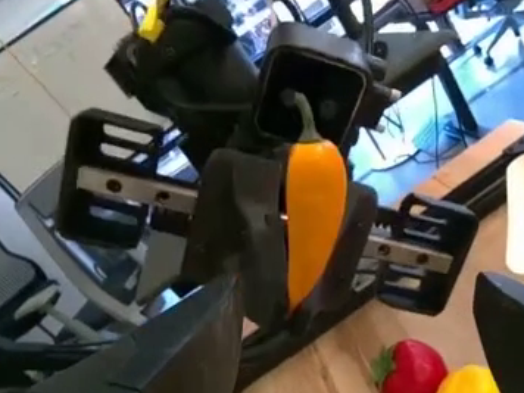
Question: In the frame, are the gripper jaws left or right of the red fruit at (409,371)? Return JSON.
Answer: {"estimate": "left"}

Question: As seen in this image, should the gripper go down or up to line up with the red fruit at (409,371)? Return JSON.
Answer: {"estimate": "down"}

